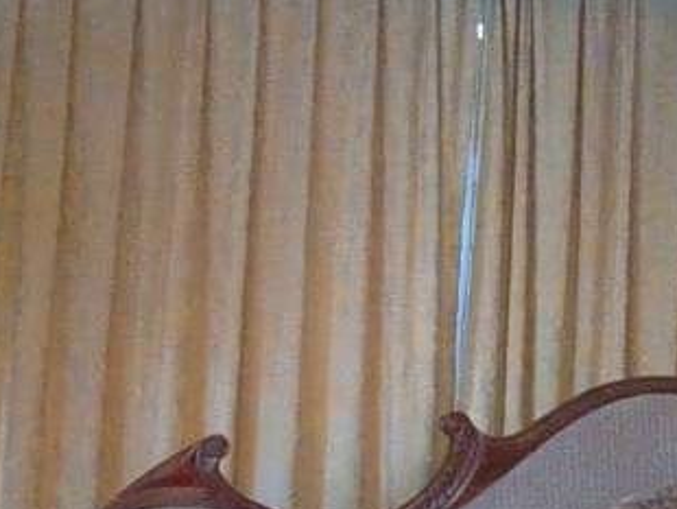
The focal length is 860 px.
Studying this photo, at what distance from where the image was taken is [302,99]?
8.296 feet

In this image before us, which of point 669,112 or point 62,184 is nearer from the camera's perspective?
point 62,184

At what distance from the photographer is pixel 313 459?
2.436 m

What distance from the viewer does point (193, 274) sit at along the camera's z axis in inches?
95.06

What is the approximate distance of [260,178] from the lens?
2.480 metres

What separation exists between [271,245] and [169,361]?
0.438 m

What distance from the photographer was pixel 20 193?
2.376 m

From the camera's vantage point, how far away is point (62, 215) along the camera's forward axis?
238.8 centimetres

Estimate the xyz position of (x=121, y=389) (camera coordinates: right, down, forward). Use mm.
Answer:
(-612, 381, 2359)

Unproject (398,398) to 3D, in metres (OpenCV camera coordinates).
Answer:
(0.169, 0.414, 2.450)

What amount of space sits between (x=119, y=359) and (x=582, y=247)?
140.0 cm

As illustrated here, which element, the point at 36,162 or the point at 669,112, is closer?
the point at 36,162

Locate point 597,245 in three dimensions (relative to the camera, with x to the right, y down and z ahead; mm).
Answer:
(766, -18, 2651)

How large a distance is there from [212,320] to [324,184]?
0.502 meters

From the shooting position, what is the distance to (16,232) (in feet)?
7.750

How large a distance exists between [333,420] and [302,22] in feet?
3.756

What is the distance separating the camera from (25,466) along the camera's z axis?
230.8 cm

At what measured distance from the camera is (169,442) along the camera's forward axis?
2323 mm

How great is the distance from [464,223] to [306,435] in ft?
2.491

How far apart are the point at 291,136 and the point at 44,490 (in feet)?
4.016
